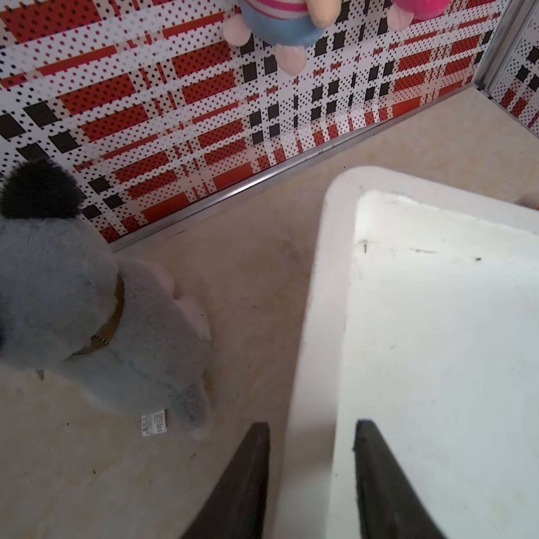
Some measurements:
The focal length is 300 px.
### Which direction, left or right, aligns the end effector with the grey koala plush seen at (20,290)?
left

### What's the along-axis gap between the gripper tips and the grey koala plush seen at (20,290) in inches? Digits only.
4

